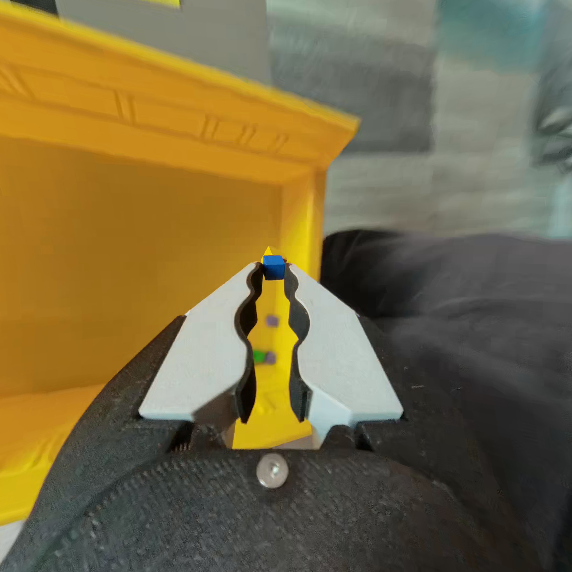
1. Estimate depth: pixel (x=317, y=94).
Roughly 105.9 cm from the viewpoint.
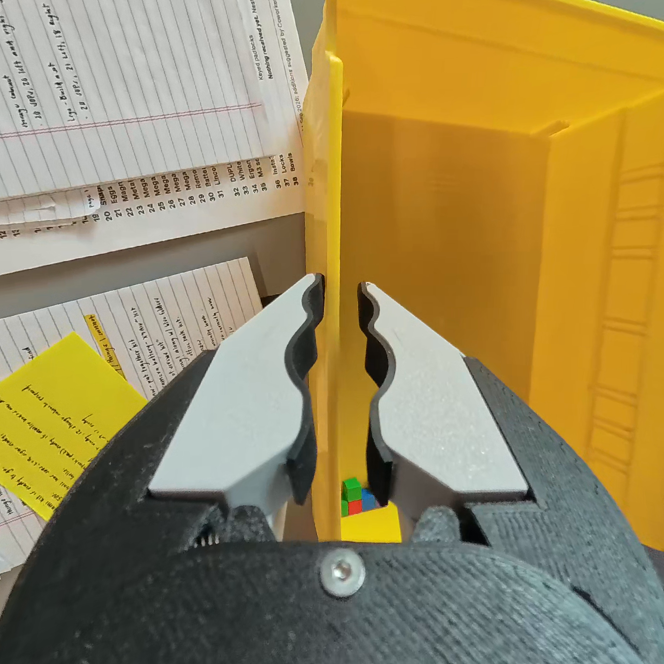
2. Estimate depth: pixel (x=393, y=207).
Roughly 23.7 cm from the viewpoint.
